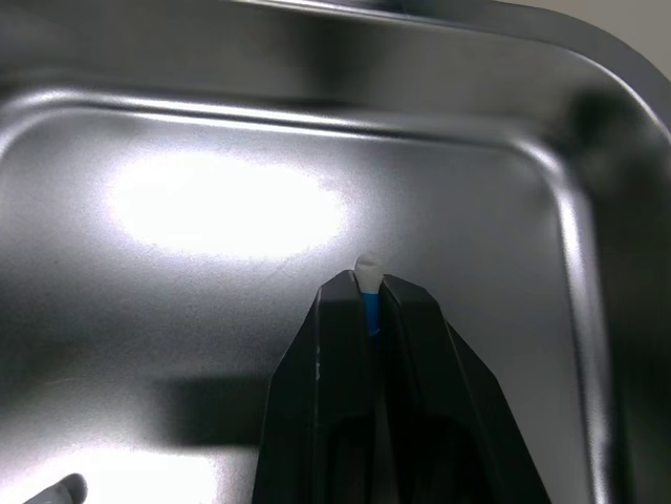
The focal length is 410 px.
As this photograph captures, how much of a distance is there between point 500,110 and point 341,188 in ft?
0.172

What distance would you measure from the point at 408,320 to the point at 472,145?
0.230 feet

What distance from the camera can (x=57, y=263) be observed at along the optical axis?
0.098 m

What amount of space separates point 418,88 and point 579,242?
63 mm

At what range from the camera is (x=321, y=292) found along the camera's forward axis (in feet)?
0.288

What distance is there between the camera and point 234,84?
0.110m

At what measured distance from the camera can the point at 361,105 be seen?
11.6cm

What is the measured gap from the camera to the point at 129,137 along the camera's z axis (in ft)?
0.356

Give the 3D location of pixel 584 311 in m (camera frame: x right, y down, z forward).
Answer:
(0.068, 0.016, 0.111)

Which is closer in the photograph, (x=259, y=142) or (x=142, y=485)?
(x=142, y=485)

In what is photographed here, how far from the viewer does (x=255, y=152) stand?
0.367ft

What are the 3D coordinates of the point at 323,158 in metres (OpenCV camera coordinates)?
(-0.004, -0.027, 0.114)

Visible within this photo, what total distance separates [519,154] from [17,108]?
138 millimetres

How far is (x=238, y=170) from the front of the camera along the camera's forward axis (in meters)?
0.110

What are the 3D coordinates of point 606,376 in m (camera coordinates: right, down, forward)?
(0.070, 0.032, 0.106)

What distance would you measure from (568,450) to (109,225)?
130mm

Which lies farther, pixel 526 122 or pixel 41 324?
pixel 526 122

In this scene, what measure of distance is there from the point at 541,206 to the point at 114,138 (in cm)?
12.1

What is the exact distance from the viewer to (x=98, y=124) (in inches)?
4.22

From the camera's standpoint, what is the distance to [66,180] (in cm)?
10.4
